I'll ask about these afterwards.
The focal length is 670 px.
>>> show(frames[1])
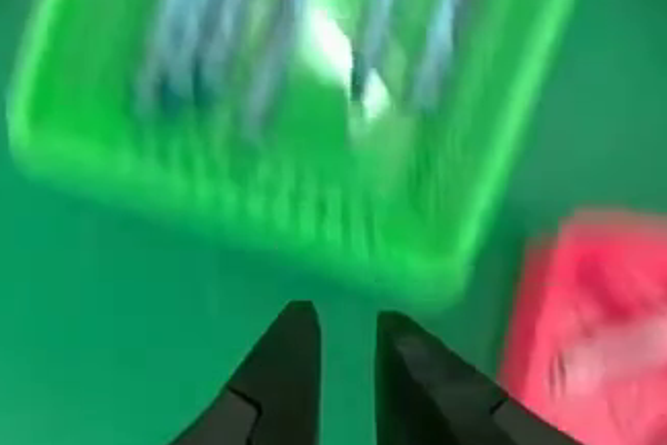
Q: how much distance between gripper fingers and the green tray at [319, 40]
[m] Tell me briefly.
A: 0.114 m in a straight line.
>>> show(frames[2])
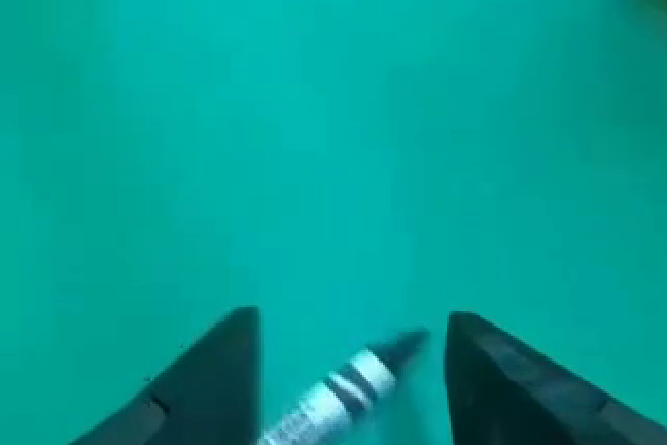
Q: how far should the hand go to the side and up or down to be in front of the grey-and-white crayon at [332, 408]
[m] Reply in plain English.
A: 0.002 m left and 0.018 m down to line up with the grey-and-white crayon at [332, 408].
